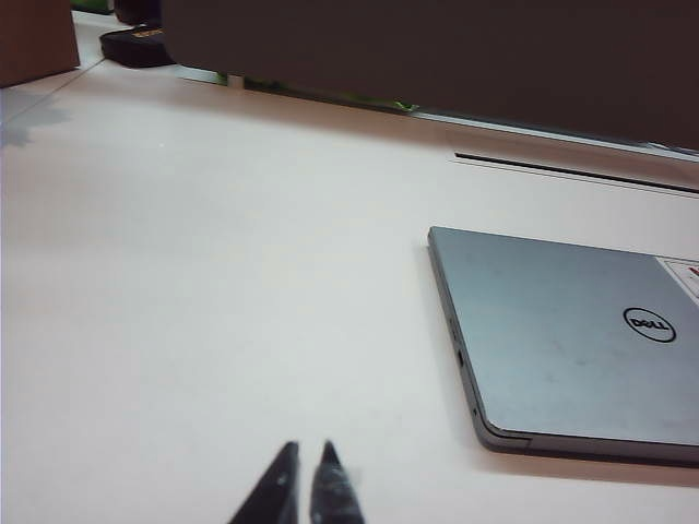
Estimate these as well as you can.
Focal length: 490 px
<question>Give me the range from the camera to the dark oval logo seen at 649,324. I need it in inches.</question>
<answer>15.5 in</answer>
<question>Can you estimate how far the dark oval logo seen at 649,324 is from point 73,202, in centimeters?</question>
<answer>48.8 cm</answer>
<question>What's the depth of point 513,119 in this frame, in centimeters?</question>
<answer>76.5 cm</answer>
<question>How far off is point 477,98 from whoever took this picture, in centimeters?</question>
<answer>74.1 cm</answer>
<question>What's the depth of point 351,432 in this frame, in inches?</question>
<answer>11.3 in</answer>
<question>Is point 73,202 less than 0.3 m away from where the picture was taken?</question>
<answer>nope</answer>
